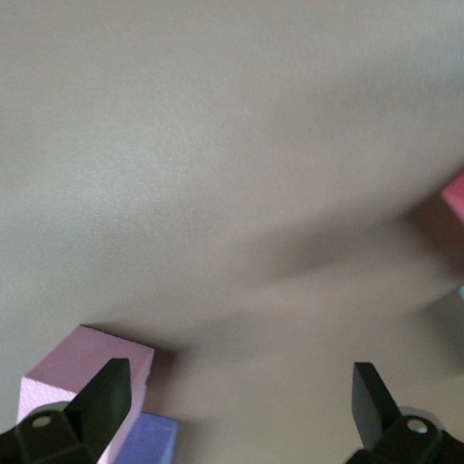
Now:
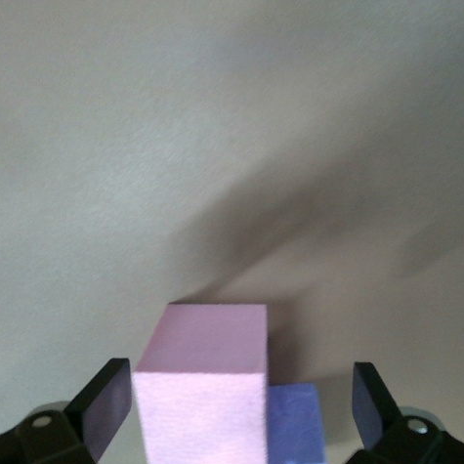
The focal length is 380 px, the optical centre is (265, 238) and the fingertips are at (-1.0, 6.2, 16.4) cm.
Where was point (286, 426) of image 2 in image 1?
[136, 450]
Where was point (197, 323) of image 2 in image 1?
[93, 348]
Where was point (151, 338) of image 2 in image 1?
[52, 351]
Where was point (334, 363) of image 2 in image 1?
[196, 411]
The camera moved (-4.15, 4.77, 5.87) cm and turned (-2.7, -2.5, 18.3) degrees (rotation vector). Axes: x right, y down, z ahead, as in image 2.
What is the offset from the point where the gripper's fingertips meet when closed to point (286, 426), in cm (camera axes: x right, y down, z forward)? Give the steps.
Same point in image 1: (136, 450)
Lens distortion: small
With the camera's turn undone = (136, 450) rotated by (2.7, 2.5, -18.3) degrees = (224, 451)
Shift in x = 224 - 286 = -62 px
Pixels from centre = 224 - 265 = -41 px
Depth = (focal length * move right - pixels from centre * move ahead) / shift = (380 * (-4.15) - (-41) * 5.87) / (-62) = (-1577 - (-240.67)) / (-62) = -1336.33 / (-62) = 21.6 cm
Right of the camera = (x - centre x) * depth / focal length = (286 - 265) * 21.6 / 380 = 1.2 cm
Down from the camera = (y - centre y) * depth / focal length = (426 - 238) * 21.6 / 380 = 10.7 cm
From the fingertips = (right, down, depth) - fingertips = (1.2, 10.7, 21.6) - (-1.0, 6.2, 16.4) = (2.2, 4.5, 5.2) cm
If I closed now, would that point be between the fingertips? no
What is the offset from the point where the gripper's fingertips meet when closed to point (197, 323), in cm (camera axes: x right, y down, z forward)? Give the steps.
Same point in image 1: (93, 348)
Lens distortion: small
With the camera's turn undone = (93, 348) rotated by (2.7, 2.5, -18.3) degrees = (154, 372)
Shift in y = 372 - 323 = 49 px
Pixels from centre = 372 - 238 = 134 px
Depth = (focal length * move down - pixels from centre * move ahead) / shift = (380 * 4.77 - 134 * 5.87) / 49 = (1812.6 - 786.58) / 49 = 1026.02 / 49 = 20.9 cm
Right of the camera = (x - centre x) * depth / focal length = (197 - 265) * 20.9 / 380 = -3.7 cm
Down from the camera = (y - centre y) * depth / focal length = (323 - 238) * 20.9 / 380 = 4.7 cm
From the fingertips = (right, down, depth) - fingertips = (-3.7, 4.7, 20.9) - (-1.0, 6.2, 16.4) = (-2.7, -1.5, 4.5) cm
If I closed now, would that point be between the fingertips? no
